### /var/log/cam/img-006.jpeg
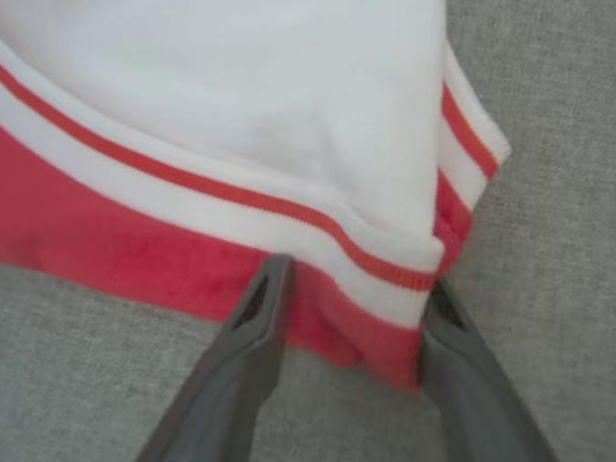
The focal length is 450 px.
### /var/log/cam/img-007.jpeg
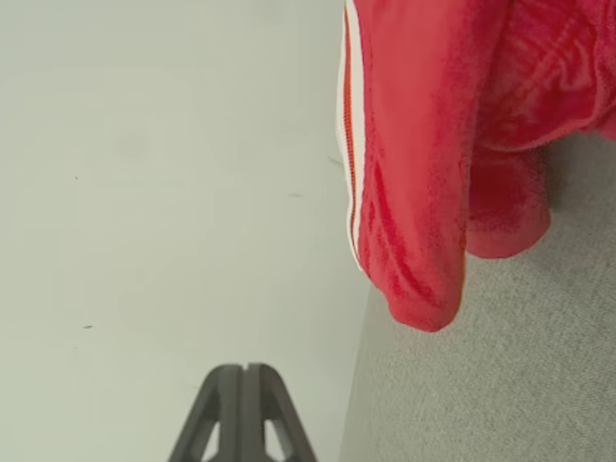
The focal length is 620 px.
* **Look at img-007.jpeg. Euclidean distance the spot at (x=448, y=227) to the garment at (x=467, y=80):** 3.5 cm.
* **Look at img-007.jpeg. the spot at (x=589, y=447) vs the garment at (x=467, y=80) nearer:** The garment at (x=467, y=80).
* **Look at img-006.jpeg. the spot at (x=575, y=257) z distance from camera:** 9.3 cm.
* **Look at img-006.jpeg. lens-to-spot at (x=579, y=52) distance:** 10.7 cm.
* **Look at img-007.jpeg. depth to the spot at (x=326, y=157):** 59.2 cm.
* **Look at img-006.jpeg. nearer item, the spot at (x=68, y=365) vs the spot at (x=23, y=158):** The spot at (x=68, y=365).
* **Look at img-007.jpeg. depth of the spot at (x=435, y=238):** 16.3 cm.
